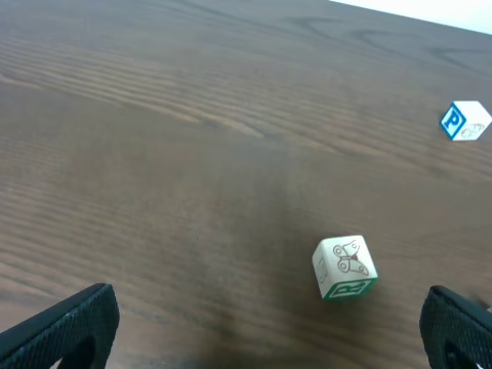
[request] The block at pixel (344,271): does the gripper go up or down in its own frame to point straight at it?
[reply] down
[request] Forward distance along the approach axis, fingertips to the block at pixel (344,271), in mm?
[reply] 90mm
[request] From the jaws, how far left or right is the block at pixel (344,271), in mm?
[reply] right: 49mm
